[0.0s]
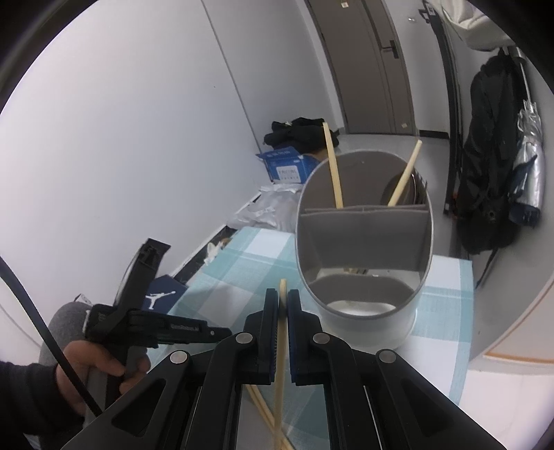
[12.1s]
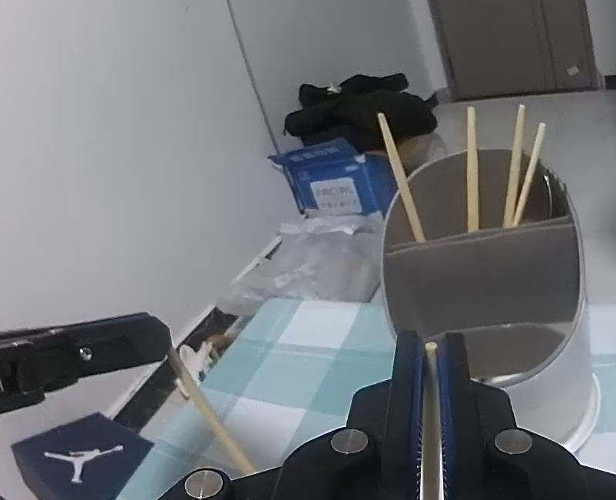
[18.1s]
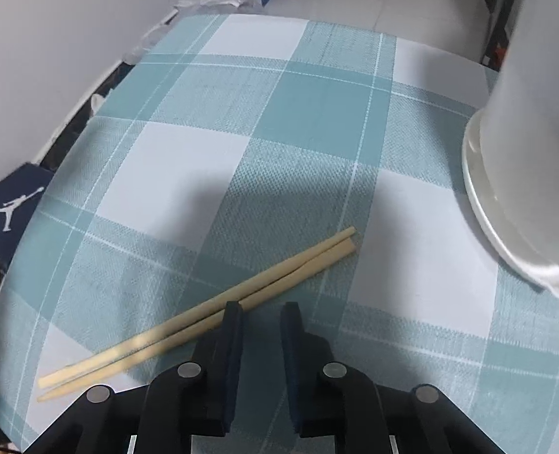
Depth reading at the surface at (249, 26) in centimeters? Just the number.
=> 21.1
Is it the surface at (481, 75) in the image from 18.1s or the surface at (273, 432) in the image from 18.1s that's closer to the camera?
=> surface at (273, 432) in the image from 18.1s
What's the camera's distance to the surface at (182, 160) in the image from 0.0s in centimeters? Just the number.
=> 93.3
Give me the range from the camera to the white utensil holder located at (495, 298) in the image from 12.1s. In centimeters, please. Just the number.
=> 25.3
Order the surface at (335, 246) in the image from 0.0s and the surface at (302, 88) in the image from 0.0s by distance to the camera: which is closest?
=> surface at (335, 246) in the image from 0.0s
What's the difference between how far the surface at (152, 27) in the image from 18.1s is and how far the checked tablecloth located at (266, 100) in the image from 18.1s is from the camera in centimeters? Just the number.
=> 67.1
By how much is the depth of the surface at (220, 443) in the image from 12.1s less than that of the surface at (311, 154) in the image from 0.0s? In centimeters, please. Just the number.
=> 86.3
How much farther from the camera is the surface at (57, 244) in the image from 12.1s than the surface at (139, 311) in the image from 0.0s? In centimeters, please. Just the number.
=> 81.6
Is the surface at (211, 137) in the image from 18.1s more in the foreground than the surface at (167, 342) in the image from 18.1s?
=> No
